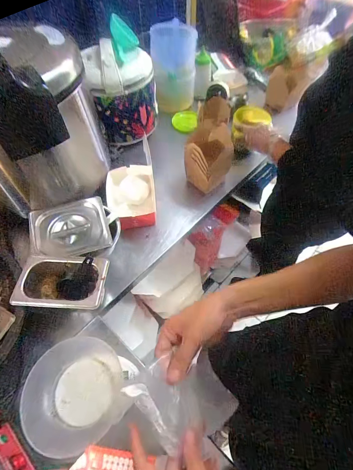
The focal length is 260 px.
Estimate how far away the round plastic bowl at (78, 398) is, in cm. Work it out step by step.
Opposite edges: (71, 337), (71, 459)
Physical size: about 21.4 cm
Apparent size = 459 - 337 = 122 px
Distance = focal length * physical size / apparent size = 260 * 21.4 / 122 = 45.6 cm
